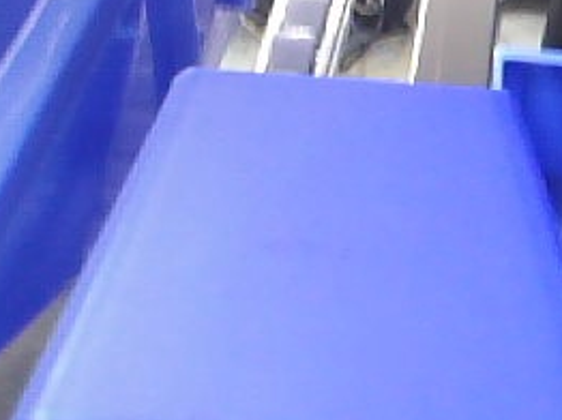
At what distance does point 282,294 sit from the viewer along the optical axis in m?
0.089

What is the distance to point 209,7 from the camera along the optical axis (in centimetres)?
51.9

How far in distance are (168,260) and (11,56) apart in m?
0.208

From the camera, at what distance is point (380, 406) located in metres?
0.079

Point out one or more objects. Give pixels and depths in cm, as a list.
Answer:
- bright-blue plastic block [322, 343]: 8.4 cm

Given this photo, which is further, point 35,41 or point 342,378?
point 35,41

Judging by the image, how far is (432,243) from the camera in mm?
96

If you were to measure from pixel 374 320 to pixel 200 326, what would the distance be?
0.014 meters

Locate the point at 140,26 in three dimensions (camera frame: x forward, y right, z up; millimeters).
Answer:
(388, -52, 67)

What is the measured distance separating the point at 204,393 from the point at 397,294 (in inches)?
0.76

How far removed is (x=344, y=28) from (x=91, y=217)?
260 millimetres

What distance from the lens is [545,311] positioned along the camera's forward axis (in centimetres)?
9.0

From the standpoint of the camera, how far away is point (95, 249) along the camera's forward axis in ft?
0.321

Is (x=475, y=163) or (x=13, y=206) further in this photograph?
(x=13, y=206)

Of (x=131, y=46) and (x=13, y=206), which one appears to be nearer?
(x=13, y=206)

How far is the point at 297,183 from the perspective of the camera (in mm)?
103

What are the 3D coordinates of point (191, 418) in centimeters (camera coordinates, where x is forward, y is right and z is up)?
(7.8, -0.6, -1.5)

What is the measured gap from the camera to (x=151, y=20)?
399 mm
